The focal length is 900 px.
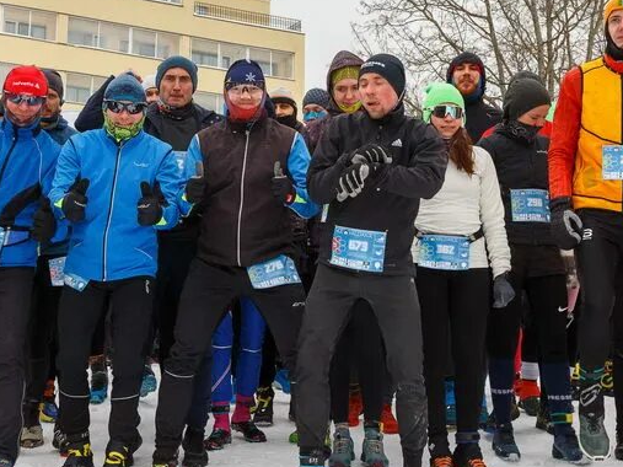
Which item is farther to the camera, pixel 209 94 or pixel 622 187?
pixel 209 94

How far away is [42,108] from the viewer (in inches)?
201

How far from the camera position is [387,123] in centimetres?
456

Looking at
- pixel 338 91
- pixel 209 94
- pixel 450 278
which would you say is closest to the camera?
pixel 450 278

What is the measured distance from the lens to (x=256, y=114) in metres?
4.99

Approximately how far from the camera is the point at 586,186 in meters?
4.95

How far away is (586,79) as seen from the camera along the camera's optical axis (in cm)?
505

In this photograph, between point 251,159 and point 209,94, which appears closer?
point 251,159

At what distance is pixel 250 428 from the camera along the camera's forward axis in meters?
6.03

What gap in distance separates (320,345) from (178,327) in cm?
83

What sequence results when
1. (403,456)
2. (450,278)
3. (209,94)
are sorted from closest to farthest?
(403,456) → (450,278) → (209,94)

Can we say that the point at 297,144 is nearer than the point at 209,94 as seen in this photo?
Yes

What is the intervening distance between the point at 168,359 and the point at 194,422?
0.53m

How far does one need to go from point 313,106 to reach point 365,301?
129 inches

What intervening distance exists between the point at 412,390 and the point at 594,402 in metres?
1.43

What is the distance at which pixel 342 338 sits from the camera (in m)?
5.26

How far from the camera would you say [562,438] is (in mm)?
5415

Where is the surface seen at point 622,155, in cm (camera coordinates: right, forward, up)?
(163, 486, 42)

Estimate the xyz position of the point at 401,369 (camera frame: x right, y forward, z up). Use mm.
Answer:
(423, 4425, -643)

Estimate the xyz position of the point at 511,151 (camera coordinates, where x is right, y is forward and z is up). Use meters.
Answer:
(1.27, 5.82, 0.53)

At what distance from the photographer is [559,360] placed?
5.63 meters

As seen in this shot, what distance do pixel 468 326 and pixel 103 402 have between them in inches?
139

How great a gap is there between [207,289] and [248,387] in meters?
1.52
